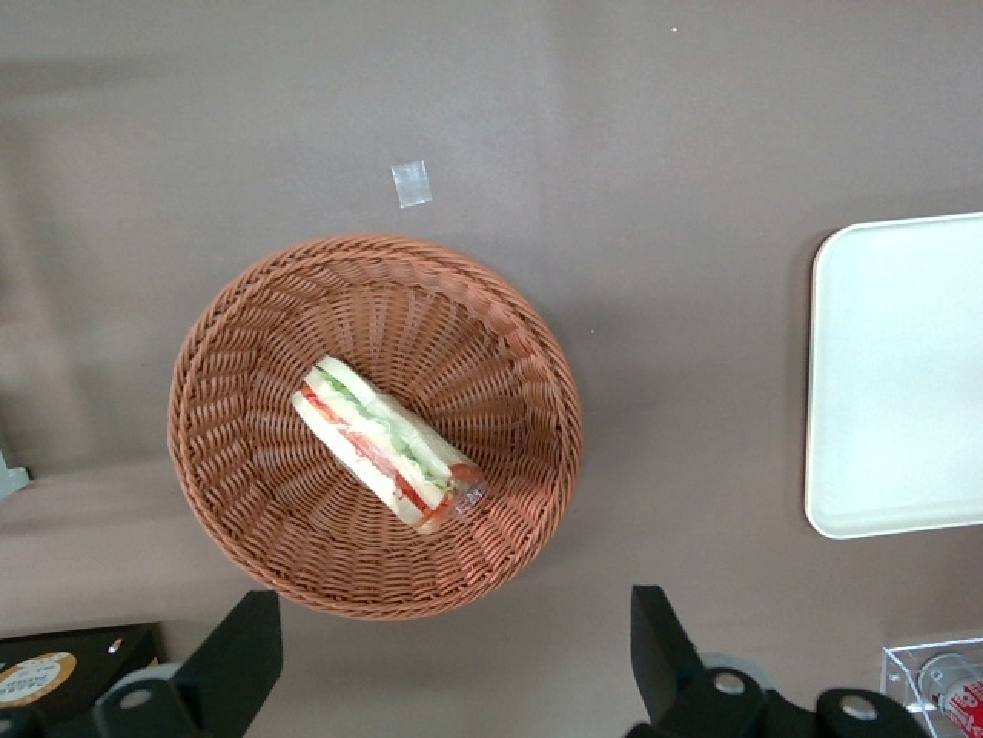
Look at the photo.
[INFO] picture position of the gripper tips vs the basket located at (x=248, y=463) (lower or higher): Lower
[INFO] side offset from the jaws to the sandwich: Left 2 in
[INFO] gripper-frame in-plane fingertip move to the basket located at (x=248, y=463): Left 7 in / down 3 in
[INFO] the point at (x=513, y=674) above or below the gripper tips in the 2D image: Below
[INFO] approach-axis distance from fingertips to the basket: 12 in
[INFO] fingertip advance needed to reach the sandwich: 9 in
